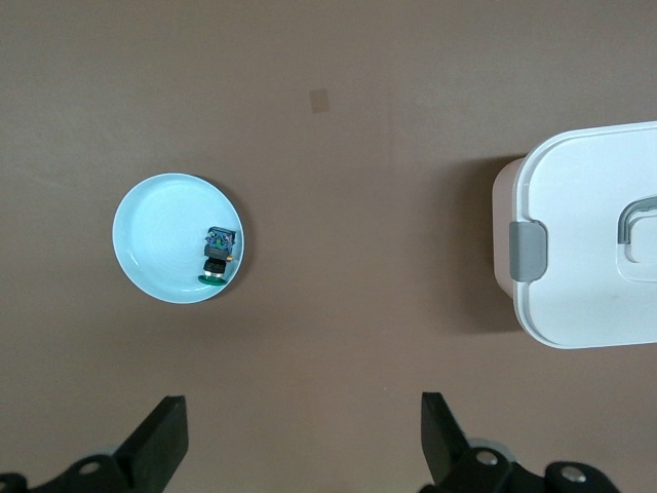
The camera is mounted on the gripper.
Query: Hey, how wide's the plate at column 165, row 216?
Result: 7.2 inches
Query: Depth of the plate at column 165, row 216 from the viewer?
Result: 22.4 inches
